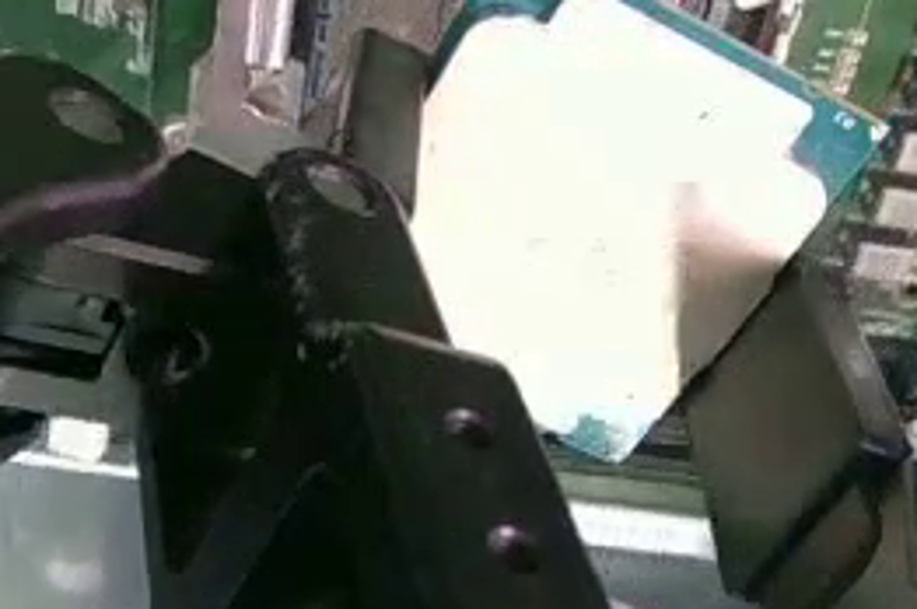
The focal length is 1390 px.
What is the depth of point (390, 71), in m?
0.139
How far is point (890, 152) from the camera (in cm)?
22.3
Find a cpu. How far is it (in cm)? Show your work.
Position in the image: (603, 169)
Edges: (420, 112), (755, 302)
Apparent size = √((755 - 420)² + (302 - 112)²) = 385 px
Real size ≈ 4.2 cm
Depth = focal length · real size / apparent size = 1390 · 4.2 / 385 = 15.2 cm
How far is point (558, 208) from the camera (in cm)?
14.4
